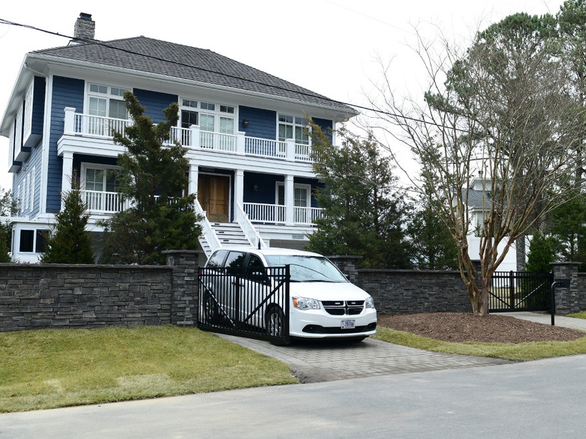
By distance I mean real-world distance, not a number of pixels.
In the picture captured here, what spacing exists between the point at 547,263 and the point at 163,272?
12452 mm

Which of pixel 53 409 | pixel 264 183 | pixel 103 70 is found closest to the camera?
pixel 53 409

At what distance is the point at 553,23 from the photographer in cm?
2489

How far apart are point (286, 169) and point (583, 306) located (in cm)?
1194

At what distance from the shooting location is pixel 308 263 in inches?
482

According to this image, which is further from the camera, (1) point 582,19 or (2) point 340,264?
(1) point 582,19

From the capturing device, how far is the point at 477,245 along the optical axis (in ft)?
118

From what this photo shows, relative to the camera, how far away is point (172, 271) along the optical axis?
1221cm

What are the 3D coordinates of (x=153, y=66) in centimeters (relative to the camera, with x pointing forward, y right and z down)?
(2347, -536, -590)

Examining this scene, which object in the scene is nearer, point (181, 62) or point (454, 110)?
point (454, 110)

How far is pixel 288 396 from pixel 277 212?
17516 millimetres

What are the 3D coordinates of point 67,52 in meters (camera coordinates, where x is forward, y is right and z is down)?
(21.92, -8.06, -5.98)

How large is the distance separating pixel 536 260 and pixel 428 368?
37.6ft

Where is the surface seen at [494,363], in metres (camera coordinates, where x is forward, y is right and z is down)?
(9.65, 3.23, 2.32)

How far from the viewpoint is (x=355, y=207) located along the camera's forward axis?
54.7 feet

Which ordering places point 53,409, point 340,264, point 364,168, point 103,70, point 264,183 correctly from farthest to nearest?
point 264,183
point 103,70
point 364,168
point 340,264
point 53,409

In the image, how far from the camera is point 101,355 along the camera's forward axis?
932 cm

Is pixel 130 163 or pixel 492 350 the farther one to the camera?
pixel 130 163

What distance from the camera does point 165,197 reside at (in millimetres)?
14583

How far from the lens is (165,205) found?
46.7 feet

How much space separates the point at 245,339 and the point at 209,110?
15.0 meters

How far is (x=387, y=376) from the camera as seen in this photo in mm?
8466

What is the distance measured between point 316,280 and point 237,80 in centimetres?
1560
